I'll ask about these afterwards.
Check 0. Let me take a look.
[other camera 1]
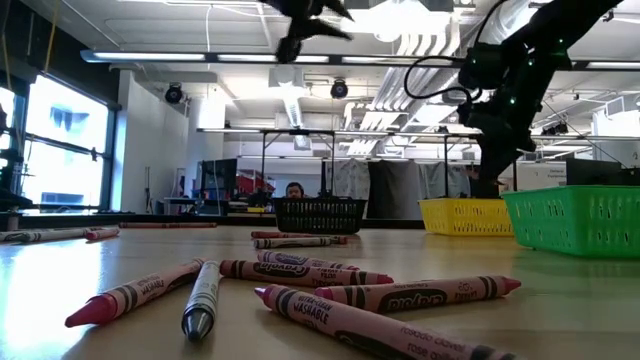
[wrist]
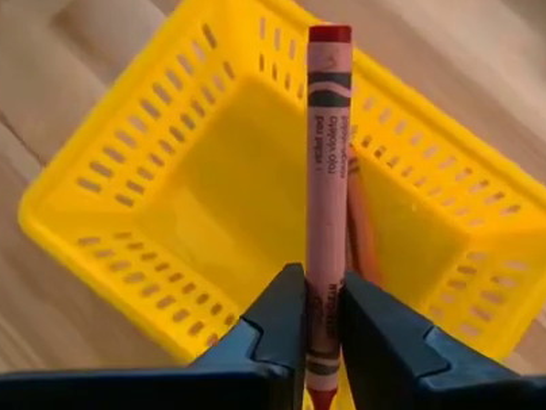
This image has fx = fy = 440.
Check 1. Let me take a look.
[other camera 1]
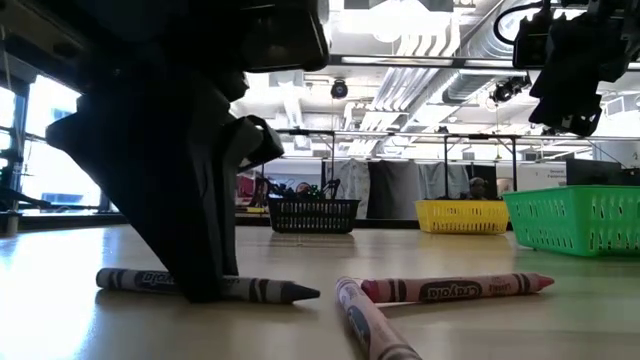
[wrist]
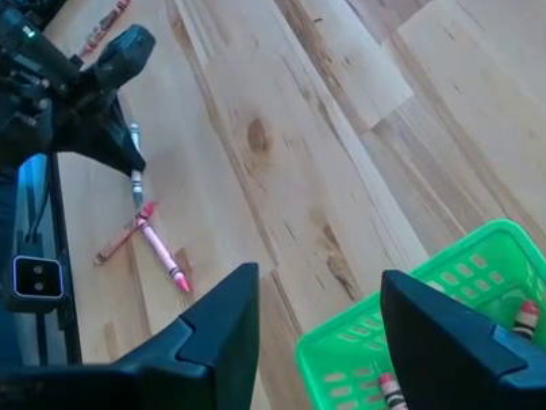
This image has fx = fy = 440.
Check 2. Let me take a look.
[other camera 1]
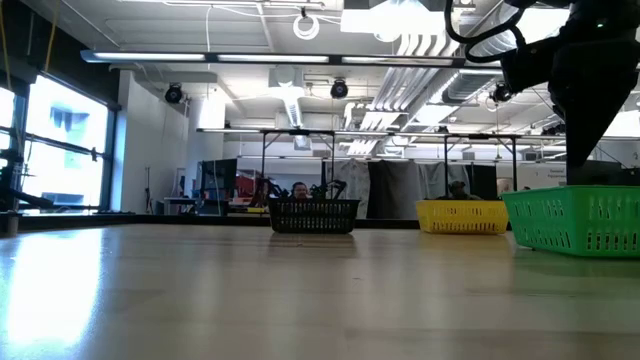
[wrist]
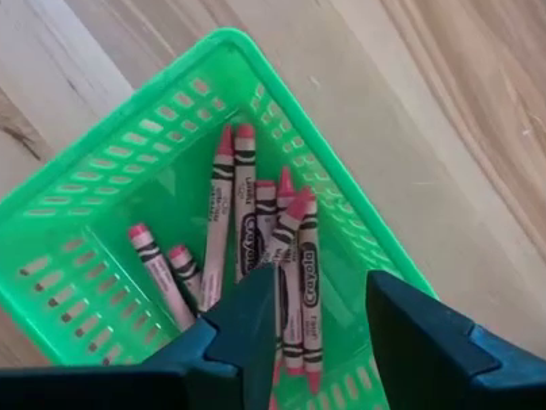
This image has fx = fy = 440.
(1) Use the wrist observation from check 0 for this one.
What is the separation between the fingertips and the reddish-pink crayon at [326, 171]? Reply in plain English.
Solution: Straight-line range from the fingertips to the reddish-pink crayon at [326, 171]: 3.5 cm.
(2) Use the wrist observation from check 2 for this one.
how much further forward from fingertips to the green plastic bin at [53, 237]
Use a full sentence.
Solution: The along-axis distance from the fingertips to the green plastic bin at [53, 237] works out to 5.7 cm.
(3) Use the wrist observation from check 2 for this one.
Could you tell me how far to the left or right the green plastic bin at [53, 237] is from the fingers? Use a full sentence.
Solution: With respect to the gripper tips, the lateral displacement of the green plastic bin at [53, 237] is 10.2 cm left.
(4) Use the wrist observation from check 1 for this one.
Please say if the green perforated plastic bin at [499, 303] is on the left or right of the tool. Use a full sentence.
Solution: To reach the green perforated plastic bin at [499, 303], the hand has to go right.
